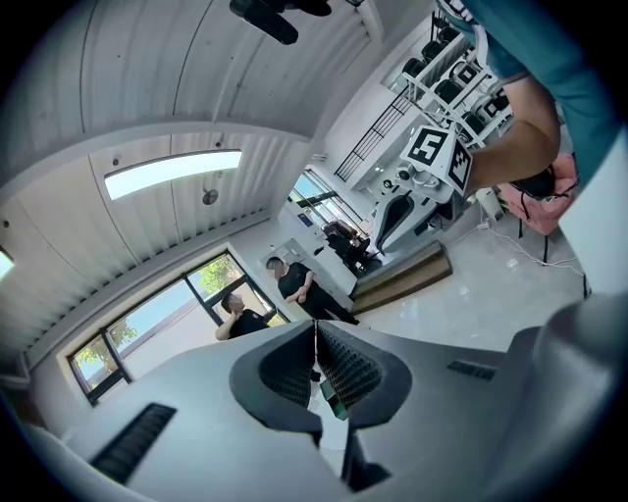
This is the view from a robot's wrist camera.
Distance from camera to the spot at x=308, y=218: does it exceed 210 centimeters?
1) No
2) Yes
2)
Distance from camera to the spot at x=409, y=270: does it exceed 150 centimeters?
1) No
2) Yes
2)
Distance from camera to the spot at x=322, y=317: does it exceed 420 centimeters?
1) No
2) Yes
1)
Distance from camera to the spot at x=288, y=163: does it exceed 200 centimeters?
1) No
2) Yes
2)
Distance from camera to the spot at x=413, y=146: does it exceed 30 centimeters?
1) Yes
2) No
2)
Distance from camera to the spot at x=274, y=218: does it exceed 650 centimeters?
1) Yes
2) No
2)
